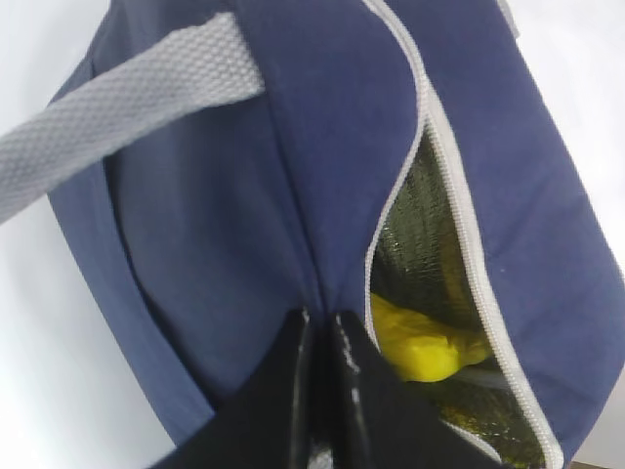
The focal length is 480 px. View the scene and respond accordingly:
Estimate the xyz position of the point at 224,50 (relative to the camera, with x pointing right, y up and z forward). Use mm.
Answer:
(-18, 35, 101)

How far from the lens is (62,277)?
0.830 ft

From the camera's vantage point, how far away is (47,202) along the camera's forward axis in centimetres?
25.8

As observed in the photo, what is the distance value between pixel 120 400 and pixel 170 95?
0.210 meters

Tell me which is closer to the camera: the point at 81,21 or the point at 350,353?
the point at 350,353

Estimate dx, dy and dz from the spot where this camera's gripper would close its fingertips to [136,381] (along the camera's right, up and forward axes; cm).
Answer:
(-9.7, -5.6, 14.0)

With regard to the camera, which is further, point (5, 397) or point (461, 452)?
point (5, 397)

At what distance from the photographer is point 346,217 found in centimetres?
11.2

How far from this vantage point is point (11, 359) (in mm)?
233

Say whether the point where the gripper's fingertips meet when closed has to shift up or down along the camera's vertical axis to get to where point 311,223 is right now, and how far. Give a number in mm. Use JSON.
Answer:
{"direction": "up", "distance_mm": 31}

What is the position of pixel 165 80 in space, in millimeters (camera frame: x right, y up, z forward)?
(-30, 28, 97)

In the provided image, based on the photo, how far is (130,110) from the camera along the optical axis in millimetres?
97

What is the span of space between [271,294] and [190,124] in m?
0.046

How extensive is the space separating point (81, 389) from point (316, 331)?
0.196 metres

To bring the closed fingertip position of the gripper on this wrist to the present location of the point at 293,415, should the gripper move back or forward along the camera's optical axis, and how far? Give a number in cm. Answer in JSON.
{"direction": "back", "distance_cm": 4.7}

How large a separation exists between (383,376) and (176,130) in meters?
0.077

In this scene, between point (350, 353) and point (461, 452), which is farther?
point (350, 353)

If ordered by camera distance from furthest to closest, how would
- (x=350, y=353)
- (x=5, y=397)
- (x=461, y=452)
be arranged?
1. (x=5, y=397)
2. (x=350, y=353)
3. (x=461, y=452)

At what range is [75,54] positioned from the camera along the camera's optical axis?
28.4 cm

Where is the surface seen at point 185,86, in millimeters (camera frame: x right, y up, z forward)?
(-26, 27, 99)

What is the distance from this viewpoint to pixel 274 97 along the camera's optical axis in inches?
4.12

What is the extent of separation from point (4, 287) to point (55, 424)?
71 mm

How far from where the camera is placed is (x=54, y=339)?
0.245 meters

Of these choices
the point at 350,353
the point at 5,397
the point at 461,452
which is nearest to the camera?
the point at 461,452

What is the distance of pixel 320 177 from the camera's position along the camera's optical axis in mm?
108

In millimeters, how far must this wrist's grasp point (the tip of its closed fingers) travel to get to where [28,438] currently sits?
190

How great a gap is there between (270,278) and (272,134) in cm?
3.3
